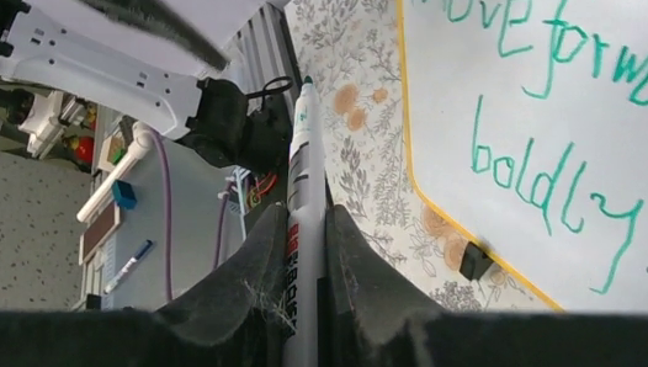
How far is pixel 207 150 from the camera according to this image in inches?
24.05

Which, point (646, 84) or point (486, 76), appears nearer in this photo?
point (646, 84)

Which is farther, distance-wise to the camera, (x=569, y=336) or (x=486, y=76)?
(x=486, y=76)

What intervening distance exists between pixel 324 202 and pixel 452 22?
0.818 feet

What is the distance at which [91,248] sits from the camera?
1.017 meters

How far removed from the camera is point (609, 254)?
30.8cm

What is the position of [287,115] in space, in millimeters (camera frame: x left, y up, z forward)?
(49, 93, 714)

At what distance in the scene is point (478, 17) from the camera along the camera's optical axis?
323 mm

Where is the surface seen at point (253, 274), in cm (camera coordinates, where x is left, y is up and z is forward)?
(1.2, -1.5, 9.2)

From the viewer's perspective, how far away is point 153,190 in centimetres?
92.2

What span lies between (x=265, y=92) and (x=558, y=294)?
0.479 meters

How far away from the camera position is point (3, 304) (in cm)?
210.0

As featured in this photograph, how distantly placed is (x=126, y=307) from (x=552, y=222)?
708 mm

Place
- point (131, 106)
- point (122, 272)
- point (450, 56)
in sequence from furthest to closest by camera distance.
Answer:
point (122, 272) → point (131, 106) → point (450, 56)

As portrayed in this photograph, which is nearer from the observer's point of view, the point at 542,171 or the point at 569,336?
the point at 569,336

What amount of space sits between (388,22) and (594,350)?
0.637m

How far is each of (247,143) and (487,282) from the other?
13.09 inches

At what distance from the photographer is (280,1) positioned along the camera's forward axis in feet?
2.863

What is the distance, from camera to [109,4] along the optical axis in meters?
0.211

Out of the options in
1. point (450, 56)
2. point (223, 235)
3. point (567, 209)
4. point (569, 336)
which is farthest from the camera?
point (223, 235)

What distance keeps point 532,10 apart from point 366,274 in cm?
24.3

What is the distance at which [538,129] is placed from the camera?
0.317 metres

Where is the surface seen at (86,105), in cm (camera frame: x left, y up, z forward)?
(63.8, 21.1, 140.3)
